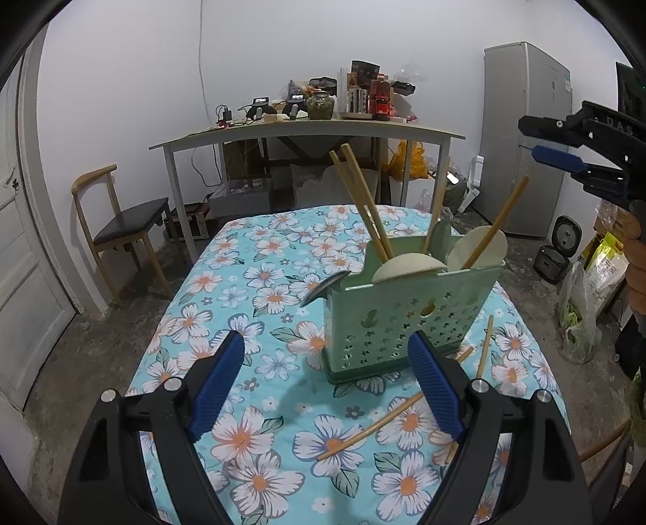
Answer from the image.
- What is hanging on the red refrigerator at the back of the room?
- The refrigerator is grey, not red.
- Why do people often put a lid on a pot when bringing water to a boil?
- A lid traps heat and steam, so the water boils faster.
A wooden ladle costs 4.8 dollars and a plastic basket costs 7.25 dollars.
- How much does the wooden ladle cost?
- The wooden ladle costs 4.8 dollars.
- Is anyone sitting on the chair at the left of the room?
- No, it is empty.
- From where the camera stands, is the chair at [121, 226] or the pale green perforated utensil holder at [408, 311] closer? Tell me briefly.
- The pale green perforated utensil holder.
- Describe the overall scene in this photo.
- A robot gripper faces a table covered with a flower-patterned cloth, where a basket holds wooden-handled utensils and a few sticks lie loose. Behind it are a cluttered curved table, a chair and a refrigerator against white walls. Bags and other items sit on the grey floor to the right.
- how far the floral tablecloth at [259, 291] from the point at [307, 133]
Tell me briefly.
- The distance is about 62.5 centimeters.
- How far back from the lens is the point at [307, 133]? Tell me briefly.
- Roughly 75.1 centimeters.
